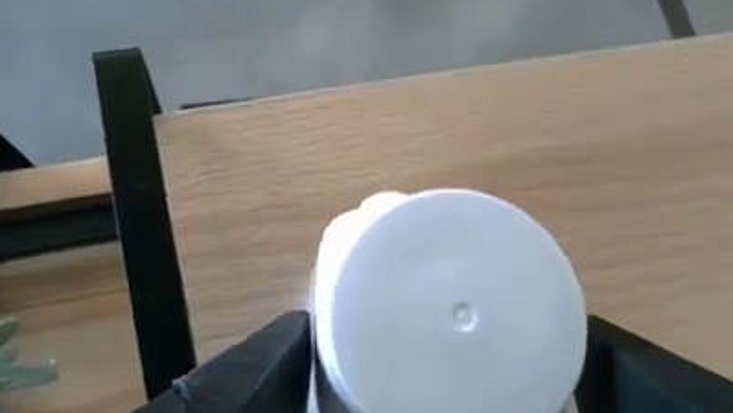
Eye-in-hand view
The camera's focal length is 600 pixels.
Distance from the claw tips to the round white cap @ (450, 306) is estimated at 1.0 in.
